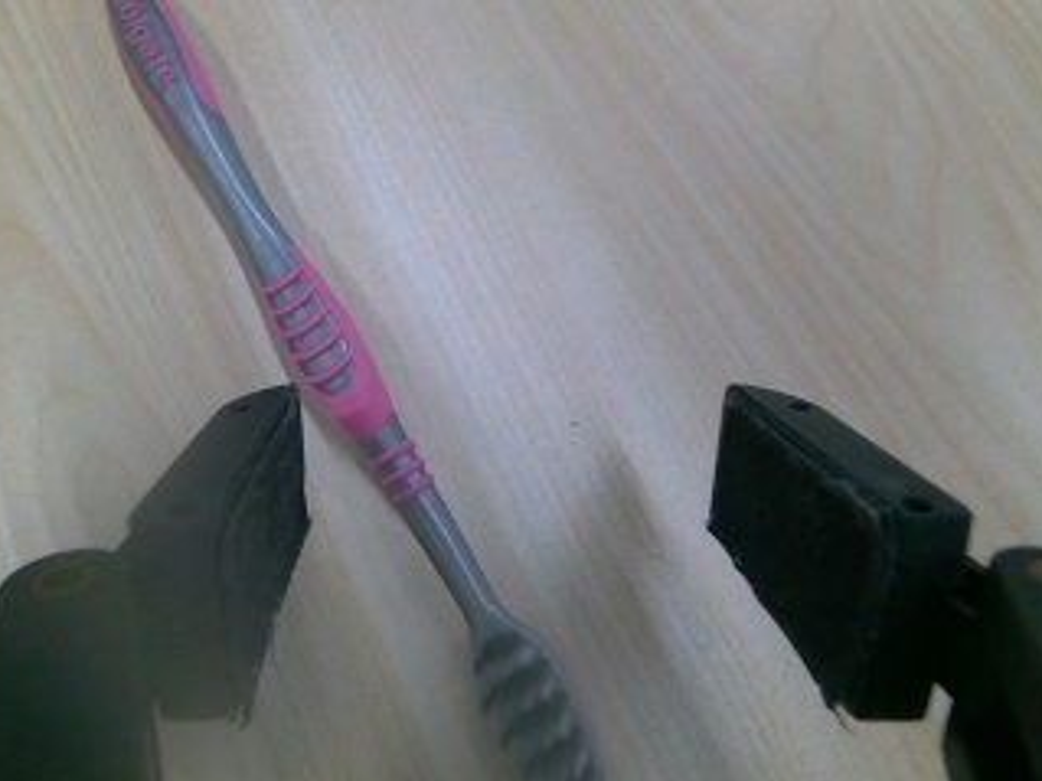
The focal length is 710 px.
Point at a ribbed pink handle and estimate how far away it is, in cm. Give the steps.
Location: (311, 321)
Edges: (288, 274), (368, 435)
Apparent size = sqrt((368 - 288)**2 + (435 - 274)**2) = 180 px
Actual size ~ 3.3 cm
Distance from the camera = focal length * actual size / apparent size = 710 * 3.3 / 180 = 13.0 cm
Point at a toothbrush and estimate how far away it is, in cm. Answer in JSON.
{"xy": [521, 684], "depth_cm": 12.2}
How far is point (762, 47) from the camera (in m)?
0.158
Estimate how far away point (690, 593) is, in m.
0.128
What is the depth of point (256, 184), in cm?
14.4
